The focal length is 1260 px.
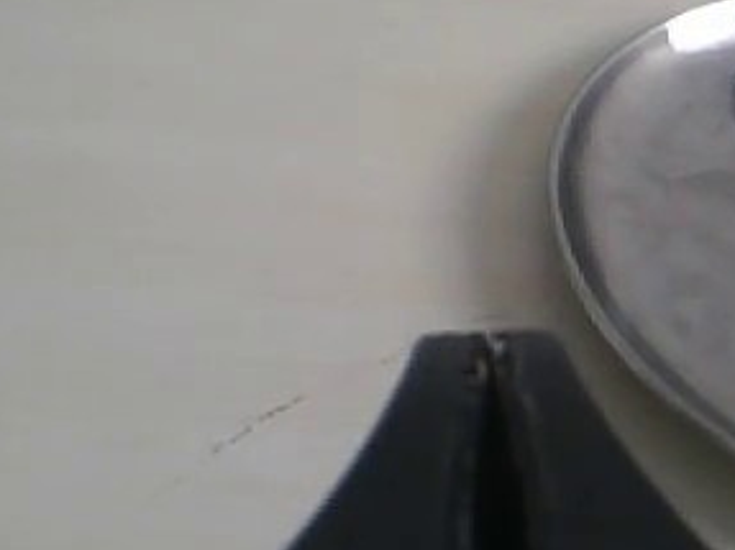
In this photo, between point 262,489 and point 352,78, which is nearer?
point 262,489

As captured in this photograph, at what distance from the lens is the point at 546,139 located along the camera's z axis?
0.431 m

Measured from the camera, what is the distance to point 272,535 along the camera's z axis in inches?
12.72

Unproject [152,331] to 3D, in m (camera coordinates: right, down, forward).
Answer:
(-0.061, 0.015, 0.375)

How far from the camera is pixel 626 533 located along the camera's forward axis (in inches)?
3.29

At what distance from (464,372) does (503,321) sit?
26.4cm

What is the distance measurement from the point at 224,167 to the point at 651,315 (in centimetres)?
15.4

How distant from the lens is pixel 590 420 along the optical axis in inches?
3.89

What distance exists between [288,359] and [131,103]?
0.465ft

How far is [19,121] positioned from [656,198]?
0.224 m

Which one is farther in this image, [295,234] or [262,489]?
[295,234]

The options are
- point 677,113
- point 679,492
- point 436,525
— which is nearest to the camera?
point 436,525

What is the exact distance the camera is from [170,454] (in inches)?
13.50

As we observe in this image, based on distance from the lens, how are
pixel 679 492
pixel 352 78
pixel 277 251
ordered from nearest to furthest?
pixel 679 492
pixel 277 251
pixel 352 78

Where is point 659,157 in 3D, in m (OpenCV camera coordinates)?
(0.097, -0.039, 0.414)

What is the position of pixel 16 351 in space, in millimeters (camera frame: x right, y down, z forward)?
(-98, 20, 373)

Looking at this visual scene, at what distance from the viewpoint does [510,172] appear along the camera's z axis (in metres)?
0.418

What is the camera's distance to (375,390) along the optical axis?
353 millimetres

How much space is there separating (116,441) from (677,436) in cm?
14.7

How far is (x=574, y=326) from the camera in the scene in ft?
1.199

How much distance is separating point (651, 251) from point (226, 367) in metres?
0.130

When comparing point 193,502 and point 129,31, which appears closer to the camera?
point 193,502

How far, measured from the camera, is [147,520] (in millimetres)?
328
